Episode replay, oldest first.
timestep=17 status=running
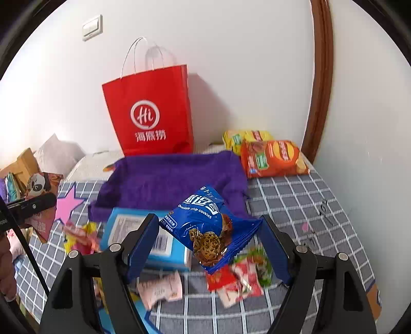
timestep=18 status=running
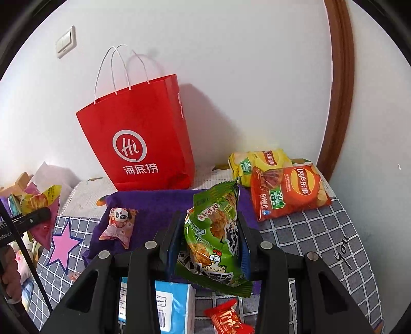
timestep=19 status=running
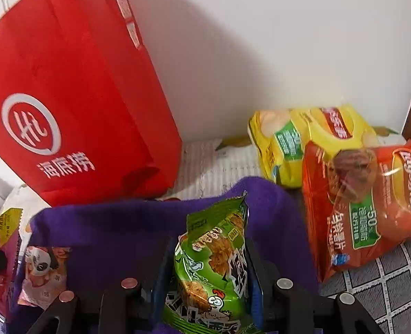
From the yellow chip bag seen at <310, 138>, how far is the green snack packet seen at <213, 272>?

The distance is about 7.1in.

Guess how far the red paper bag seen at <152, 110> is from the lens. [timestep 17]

The red paper bag seen at <152, 110> sits about 14.4in away.

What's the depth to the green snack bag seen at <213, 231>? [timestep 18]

About 3.4in from the camera.

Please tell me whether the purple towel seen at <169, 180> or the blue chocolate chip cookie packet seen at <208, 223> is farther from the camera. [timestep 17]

That would be the purple towel.

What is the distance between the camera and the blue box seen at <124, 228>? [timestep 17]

I'd estimate 9.0in.

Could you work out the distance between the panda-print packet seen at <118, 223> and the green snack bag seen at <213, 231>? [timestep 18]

roughly 11.2in

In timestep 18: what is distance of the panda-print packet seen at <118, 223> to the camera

That's 11.1in.

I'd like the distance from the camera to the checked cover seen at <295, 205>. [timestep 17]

Roughly 12.6in from the viewpoint.

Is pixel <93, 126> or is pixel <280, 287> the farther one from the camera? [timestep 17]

The farther one is pixel <93, 126>.

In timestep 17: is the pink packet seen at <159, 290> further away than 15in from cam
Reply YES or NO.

NO

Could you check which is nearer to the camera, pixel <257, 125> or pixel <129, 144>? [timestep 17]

Pretty sure it's pixel <129, 144>.

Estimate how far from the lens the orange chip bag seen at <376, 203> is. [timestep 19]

I'd say 5.4in.

